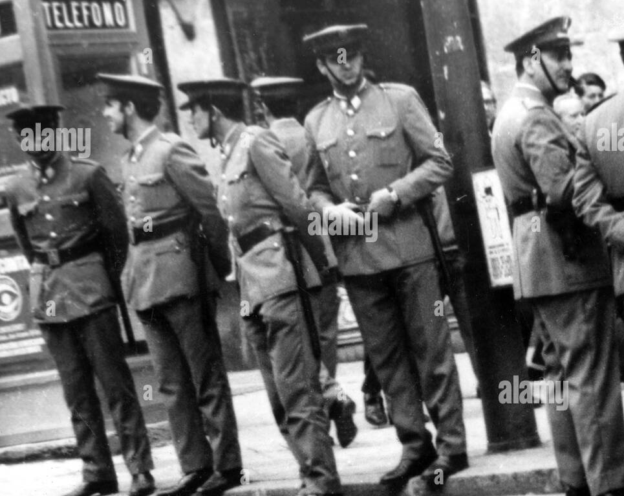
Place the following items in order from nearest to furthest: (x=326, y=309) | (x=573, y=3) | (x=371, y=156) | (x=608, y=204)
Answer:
1. (x=608, y=204)
2. (x=371, y=156)
3. (x=326, y=309)
4. (x=573, y=3)

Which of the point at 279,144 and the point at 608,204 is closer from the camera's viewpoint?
the point at 608,204

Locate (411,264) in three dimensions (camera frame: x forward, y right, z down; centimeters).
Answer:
(703, 47, 8)

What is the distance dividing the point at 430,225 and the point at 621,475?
1611 millimetres

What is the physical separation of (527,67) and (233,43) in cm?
623

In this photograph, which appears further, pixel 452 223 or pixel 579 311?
pixel 452 223

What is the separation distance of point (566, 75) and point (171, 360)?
2.59 metres

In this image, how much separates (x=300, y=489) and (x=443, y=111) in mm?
2003

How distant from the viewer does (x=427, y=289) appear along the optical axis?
7.04m

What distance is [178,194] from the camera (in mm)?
7713

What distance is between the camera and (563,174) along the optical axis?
6204 mm

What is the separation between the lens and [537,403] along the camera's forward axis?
8861 millimetres

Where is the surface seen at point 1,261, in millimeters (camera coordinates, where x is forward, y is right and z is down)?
(9802, -2037, 91)

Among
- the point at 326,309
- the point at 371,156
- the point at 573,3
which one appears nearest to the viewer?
the point at 371,156

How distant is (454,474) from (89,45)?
405 cm

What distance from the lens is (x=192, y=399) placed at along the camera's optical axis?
7765mm

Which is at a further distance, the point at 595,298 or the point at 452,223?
the point at 452,223

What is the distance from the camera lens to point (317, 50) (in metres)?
7.19

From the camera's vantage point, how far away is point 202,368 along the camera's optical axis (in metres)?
7.63

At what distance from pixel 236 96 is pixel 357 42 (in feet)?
2.26

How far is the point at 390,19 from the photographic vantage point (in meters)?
11.7

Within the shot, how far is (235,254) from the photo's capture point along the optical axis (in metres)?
7.46

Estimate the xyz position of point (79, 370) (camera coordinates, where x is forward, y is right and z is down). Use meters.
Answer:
(8.13, -1.27, 0.67)
